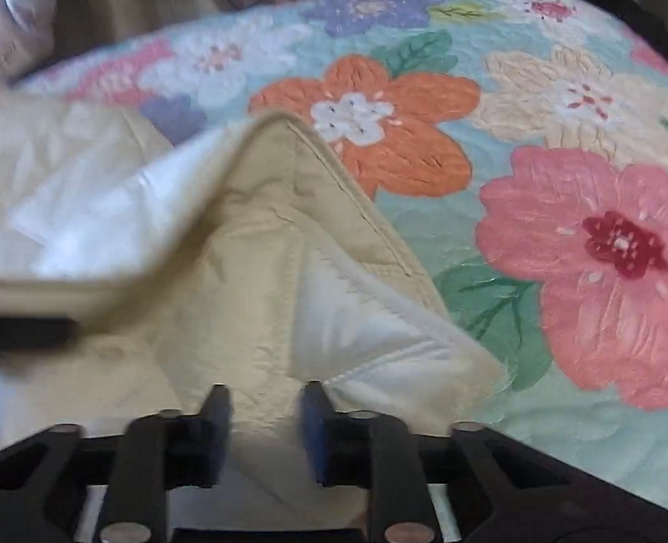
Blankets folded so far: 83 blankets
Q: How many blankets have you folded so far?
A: 83 blankets
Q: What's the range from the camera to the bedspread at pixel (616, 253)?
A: 189 millimetres
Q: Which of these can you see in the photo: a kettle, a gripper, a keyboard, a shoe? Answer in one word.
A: Gripper
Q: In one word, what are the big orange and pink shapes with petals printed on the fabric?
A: Flowers
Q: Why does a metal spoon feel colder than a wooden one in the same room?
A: Metal conducts heat away from your hand faster than wood does.
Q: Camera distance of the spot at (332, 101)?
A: 303 millimetres
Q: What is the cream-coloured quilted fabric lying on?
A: The floral bedspread
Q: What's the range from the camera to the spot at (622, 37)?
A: 325 millimetres
